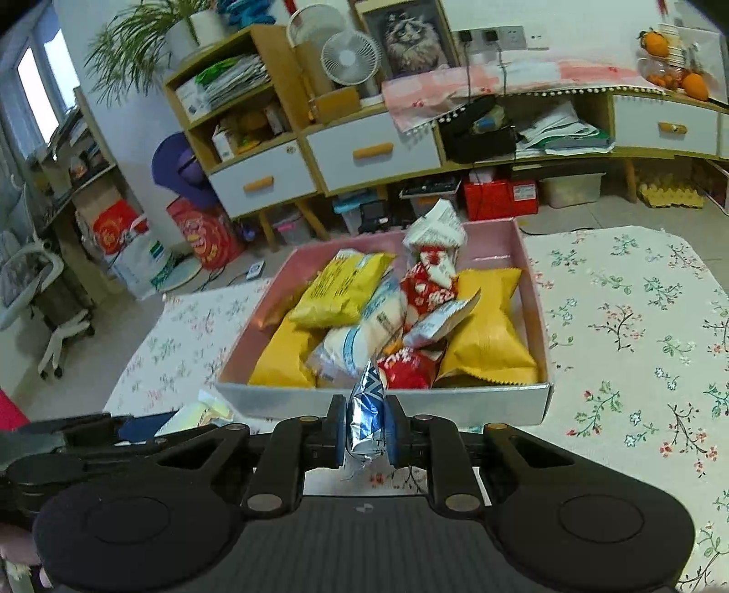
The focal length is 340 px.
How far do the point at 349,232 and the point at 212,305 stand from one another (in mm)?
780

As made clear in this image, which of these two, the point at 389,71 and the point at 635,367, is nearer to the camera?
the point at 635,367

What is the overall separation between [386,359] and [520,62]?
967mm

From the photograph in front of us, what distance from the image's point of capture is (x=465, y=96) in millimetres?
716

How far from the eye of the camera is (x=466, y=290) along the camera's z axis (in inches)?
9.55

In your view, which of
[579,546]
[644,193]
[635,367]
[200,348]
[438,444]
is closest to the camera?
[579,546]

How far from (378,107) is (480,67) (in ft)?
1.06

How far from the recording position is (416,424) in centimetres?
9.8

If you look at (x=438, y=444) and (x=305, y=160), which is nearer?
(x=438, y=444)

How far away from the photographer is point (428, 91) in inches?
29.27

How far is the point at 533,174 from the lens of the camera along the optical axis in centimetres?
82.8

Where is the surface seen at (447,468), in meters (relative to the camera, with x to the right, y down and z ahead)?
(0.018, 0.032, 0.069)

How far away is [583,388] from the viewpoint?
0.20m

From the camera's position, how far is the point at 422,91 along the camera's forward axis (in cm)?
74.9

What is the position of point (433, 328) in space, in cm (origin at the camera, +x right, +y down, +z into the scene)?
(4.0, 0.4, 20.0)

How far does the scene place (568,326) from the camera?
0.795ft

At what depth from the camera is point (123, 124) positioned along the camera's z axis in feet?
3.66

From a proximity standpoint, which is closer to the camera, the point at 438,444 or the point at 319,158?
the point at 438,444

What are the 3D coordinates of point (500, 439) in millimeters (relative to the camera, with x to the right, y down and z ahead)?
(34, 30, 78)

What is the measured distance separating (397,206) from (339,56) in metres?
0.53

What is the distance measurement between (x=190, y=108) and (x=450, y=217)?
3.511 feet

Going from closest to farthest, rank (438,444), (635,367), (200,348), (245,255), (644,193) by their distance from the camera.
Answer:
(438,444)
(635,367)
(200,348)
(644,193)
(245,255)

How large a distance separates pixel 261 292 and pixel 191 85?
36.08 inches
